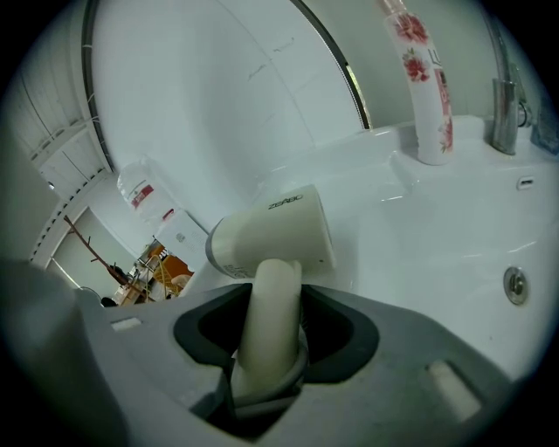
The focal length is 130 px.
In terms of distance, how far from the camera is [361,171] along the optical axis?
7.01 inches

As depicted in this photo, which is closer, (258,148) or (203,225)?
(258,148)

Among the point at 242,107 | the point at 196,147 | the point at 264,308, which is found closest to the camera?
the point at 264,308

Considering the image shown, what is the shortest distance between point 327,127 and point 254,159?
0.629ft

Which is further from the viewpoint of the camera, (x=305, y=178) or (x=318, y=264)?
(x=305, y=178)

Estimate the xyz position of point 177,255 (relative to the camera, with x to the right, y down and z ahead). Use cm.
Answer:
(-73.8, 24.1, 81.7)

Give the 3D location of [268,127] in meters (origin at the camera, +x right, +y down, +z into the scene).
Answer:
(-0.020, -0.201, 0.241)

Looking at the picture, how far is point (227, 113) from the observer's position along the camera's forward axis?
0.245 meters

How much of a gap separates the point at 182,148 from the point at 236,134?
0.303 meters

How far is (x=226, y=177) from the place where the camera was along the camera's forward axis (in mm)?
416

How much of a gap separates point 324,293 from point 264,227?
0.192 feet

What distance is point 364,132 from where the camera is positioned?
170 mm

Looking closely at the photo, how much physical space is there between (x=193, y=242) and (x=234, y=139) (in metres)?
0.880

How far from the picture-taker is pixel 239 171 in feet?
1.214

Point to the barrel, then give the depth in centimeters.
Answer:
[272, 231], 8.9 centimeters

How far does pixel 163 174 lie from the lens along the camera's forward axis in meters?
0.633

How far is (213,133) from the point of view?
0.993ft

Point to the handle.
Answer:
(268,314)

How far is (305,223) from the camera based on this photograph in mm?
83
